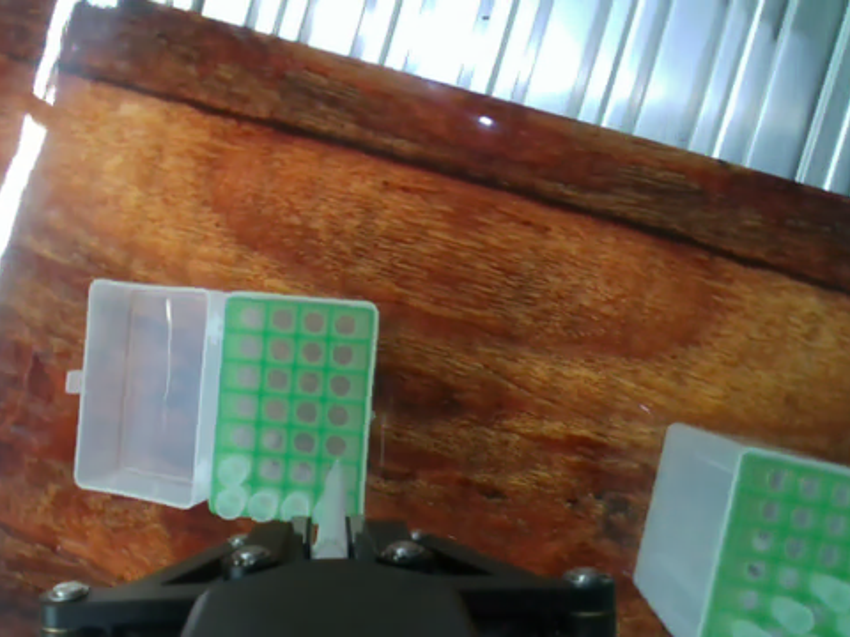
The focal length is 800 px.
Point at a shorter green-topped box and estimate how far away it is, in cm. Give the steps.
Pixel: (224, 383)
Edges: (210, 509), (228, 294)
Apparent size = √((228 - 210)² + (509 - 294)²) = 216 px
True size ≈ 12.0 cm
Distance from the camera = focal length · true size / apparent size = 800 · 12.0 / 216 = 44.4 cm
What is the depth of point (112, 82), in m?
0.583
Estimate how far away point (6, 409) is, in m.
0.591
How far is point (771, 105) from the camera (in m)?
0.563
